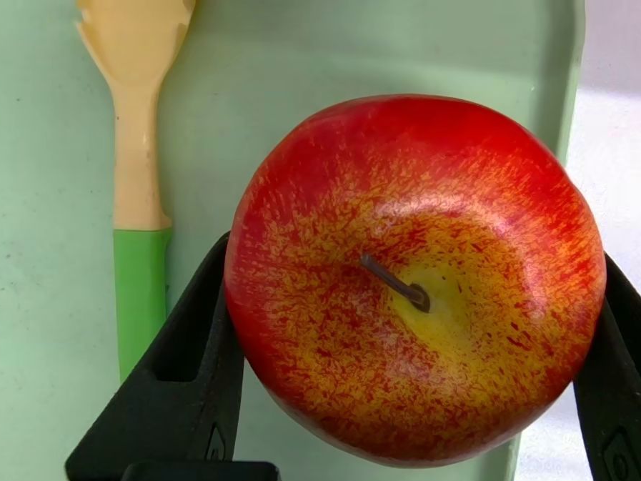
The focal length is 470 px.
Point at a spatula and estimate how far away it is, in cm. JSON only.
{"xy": [131, 29], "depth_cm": 14.1}
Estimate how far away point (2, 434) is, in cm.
15.6
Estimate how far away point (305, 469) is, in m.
0.155
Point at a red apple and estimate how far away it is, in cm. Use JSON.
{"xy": [408, 181], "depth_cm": 7.9}
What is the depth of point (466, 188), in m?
0.079
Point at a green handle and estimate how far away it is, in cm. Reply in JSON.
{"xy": [138, 244], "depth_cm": 14.2}
